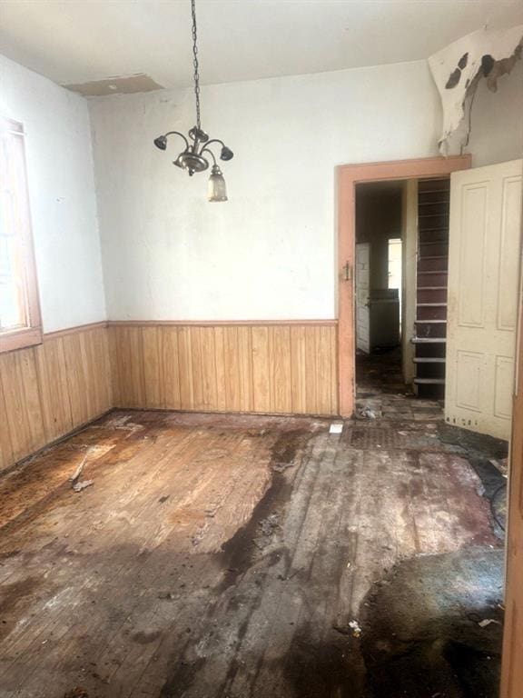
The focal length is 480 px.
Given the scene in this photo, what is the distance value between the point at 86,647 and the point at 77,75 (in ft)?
13.4

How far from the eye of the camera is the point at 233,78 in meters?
4.07

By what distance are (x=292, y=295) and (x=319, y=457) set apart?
61.3 inches

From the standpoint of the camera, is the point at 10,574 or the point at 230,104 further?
the point at 230,104

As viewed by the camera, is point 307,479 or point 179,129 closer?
point 307,479

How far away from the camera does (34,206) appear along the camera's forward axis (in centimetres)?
379

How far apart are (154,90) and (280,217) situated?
5.33ft

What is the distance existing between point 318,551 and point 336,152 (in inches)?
127

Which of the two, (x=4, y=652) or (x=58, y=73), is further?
(x=58, y=73)

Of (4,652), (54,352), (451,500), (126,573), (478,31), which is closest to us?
(4,652)

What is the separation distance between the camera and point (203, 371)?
15.2ft

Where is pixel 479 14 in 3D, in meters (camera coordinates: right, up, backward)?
(1.44, 2.20, -3.15)

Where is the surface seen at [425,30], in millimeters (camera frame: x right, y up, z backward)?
(1141, 2215, -3320)

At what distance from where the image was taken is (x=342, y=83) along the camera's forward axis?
3.98m

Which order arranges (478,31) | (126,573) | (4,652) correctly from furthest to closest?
(478,31) > (126,573) > (4,652)

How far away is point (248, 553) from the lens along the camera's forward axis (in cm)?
234

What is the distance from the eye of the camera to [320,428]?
4.13 metres

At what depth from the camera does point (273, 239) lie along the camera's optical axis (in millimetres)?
4316

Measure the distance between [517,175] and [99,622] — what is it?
374 centimetres

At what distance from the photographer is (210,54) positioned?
359 centimetres

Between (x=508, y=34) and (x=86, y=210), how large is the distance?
3665 mm

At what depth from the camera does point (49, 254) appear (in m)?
3.96

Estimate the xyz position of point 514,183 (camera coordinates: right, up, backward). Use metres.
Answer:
(1.83, 1.20, -3.46)
